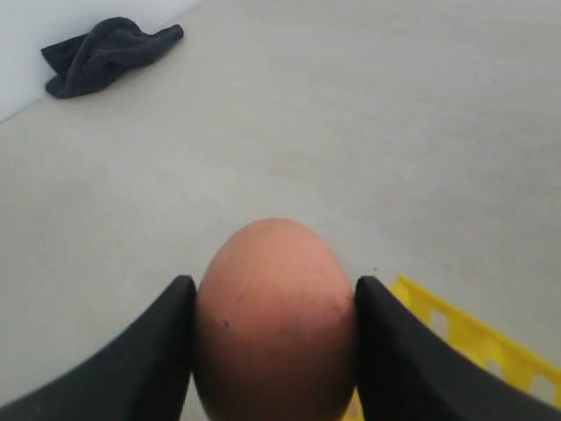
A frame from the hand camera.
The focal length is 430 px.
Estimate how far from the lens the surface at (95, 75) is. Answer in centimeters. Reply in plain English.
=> Close to 61.2 cm.
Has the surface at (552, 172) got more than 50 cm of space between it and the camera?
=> No.
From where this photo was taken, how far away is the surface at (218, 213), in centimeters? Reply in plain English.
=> It's about 35.6 cm away.
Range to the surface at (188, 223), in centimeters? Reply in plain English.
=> Maybe 35.8 cm.
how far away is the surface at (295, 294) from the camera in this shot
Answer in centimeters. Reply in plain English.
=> It's 10.0 cm away.
